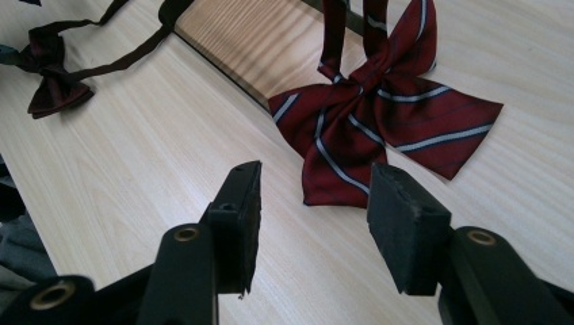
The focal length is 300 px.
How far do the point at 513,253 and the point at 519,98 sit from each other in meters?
0.189

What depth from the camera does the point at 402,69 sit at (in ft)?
0.660

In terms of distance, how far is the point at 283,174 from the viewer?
0.752 feet

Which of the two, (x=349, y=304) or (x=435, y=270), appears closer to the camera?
(x=435, y=270)

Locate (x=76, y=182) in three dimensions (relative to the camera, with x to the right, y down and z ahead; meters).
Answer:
(-0.203, 0.019, 0.282)

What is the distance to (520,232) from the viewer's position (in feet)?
0.588

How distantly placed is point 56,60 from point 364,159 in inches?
13.51

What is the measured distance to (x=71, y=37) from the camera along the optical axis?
346 mm

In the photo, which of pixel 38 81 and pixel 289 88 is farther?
pixel 38 81

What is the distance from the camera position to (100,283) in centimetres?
24.4

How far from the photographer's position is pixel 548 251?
17.3 centimetres

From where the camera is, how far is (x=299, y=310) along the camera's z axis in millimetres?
199

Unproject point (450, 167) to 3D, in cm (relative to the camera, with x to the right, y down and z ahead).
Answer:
(10.8, 0.3, 19.4)

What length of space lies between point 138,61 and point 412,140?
276 mm

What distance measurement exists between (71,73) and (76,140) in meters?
0.065

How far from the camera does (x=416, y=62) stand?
0.673ft

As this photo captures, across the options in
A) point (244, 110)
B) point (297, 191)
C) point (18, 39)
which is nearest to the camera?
point (297, 191)
